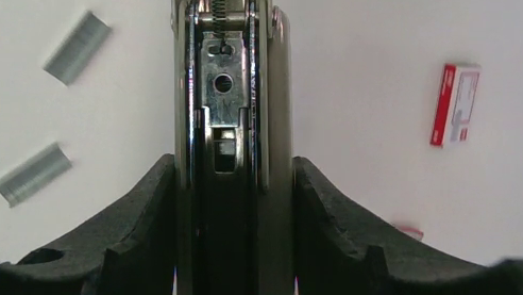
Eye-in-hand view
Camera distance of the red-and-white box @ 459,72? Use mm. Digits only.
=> 365
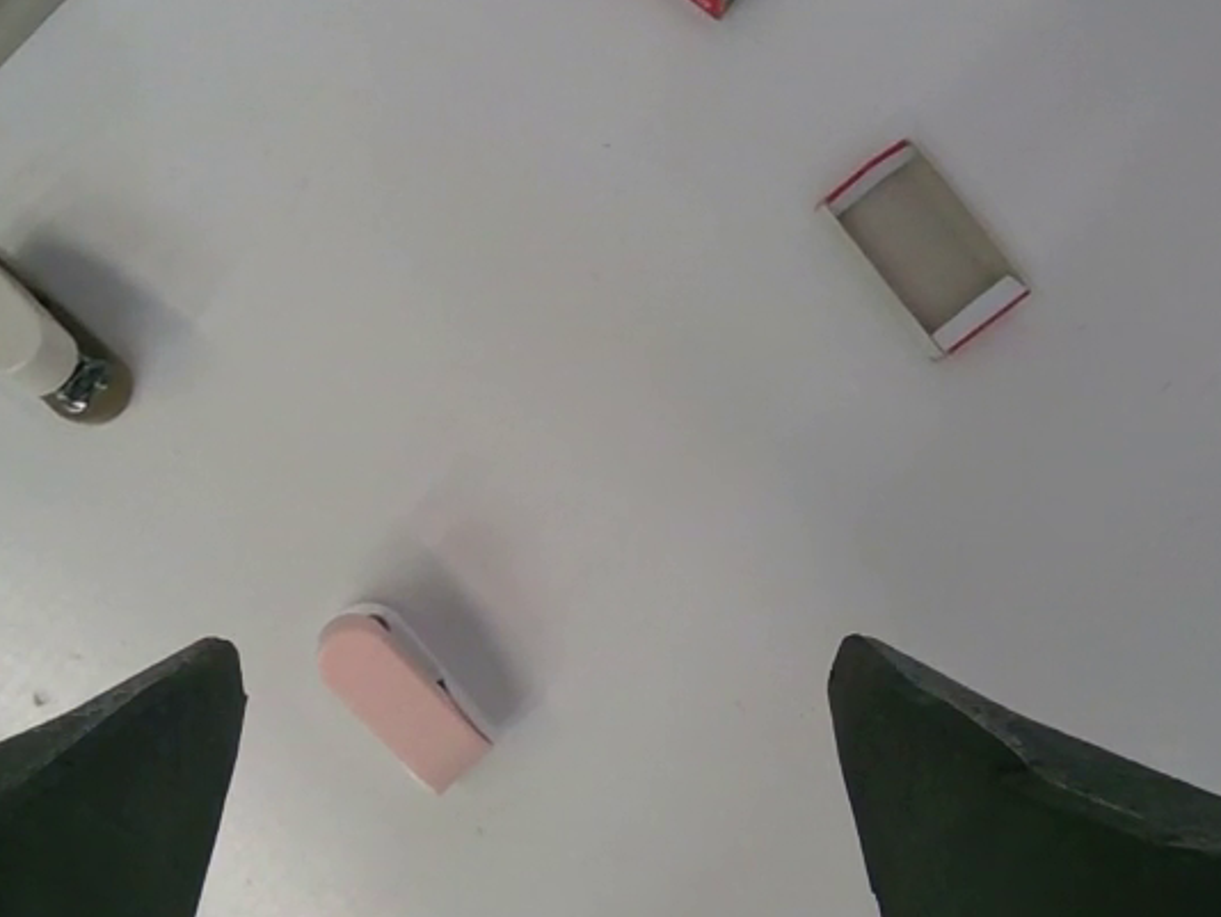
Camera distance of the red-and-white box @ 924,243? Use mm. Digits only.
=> 335
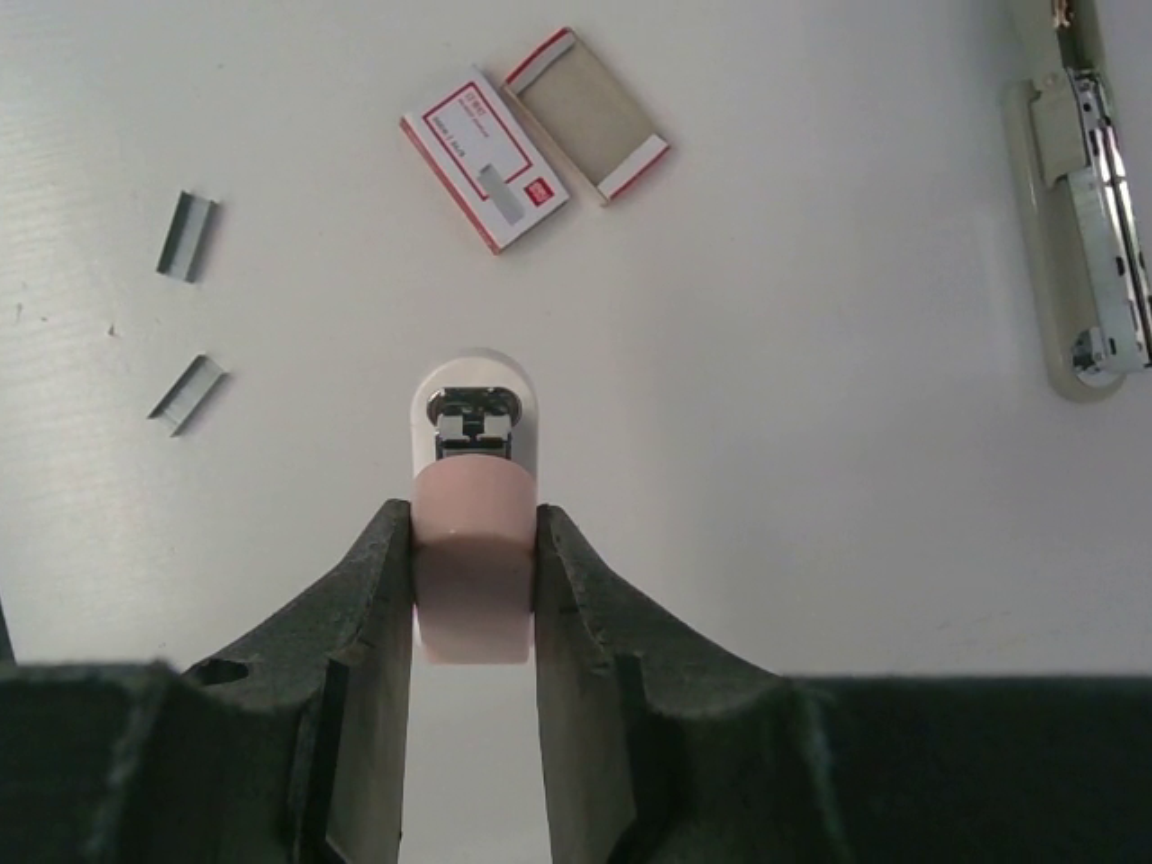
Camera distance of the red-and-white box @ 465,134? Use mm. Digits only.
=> 319
